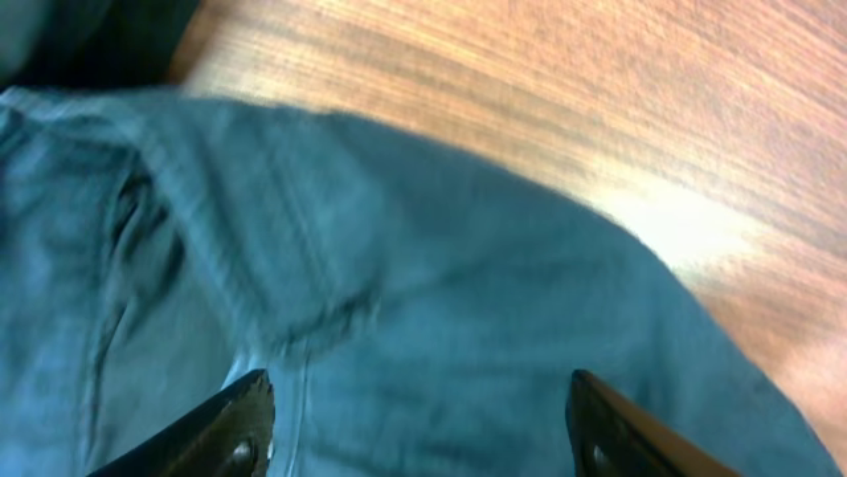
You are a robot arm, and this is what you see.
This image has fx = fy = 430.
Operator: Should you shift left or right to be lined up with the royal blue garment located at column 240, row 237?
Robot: The royal blue garment located at column 240, row 237? left.
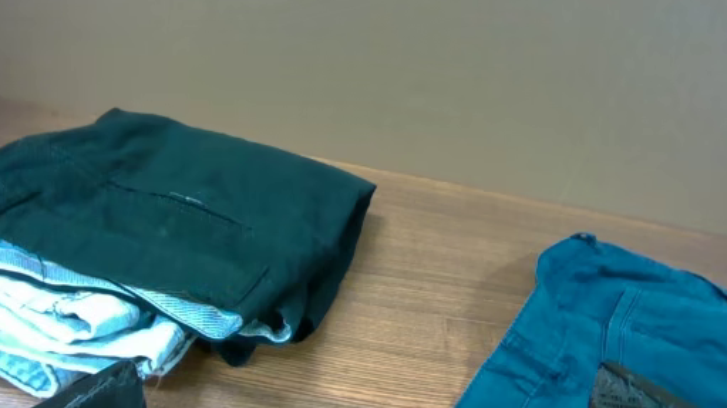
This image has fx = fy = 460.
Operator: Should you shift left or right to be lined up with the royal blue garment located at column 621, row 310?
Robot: The royal blue garment located at column 621, row 310? right.
